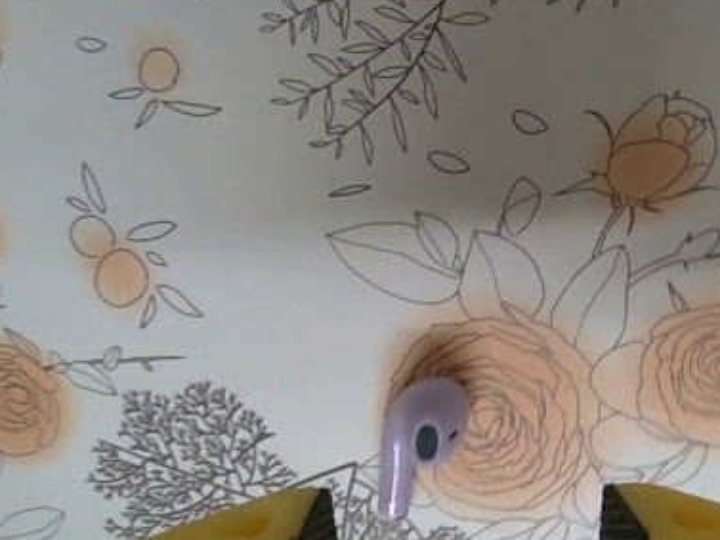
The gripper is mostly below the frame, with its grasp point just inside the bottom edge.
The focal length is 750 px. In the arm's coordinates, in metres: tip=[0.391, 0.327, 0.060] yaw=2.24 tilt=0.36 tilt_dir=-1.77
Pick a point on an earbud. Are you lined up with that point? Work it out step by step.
Earbud: pixel (421, 443)
Spot straight below the gripper: (523, 391)
Gap right in the picture ≈ -0.016 m
Gap up in the picture ≈ -0.006 m
Picture right, in the arm's axes = (cos(yaw), sin(yaw)) = (cos(2.24), sin(2.24)) = (-0.620, 0.784)
Picture up, in the arm's axes = (-sin(yaw), cos(yaw)) = (-0.784, -0.620)
Move = gap right · picture right + gap up · picture up = -0.016 · (-0.620, 0.784) + (-0.006) · (-0.784, -0.620) = (0.015, -0.009) m
New position = tip + move = (0.391, 0.327) + (0.015, -0.009) = (0.406, 0.318) m
Length of the move = √(0.015² + (-0.009)²) = 0.017 m
Lined up (within 0.02 m)? 0.017 < 0.02, so yes
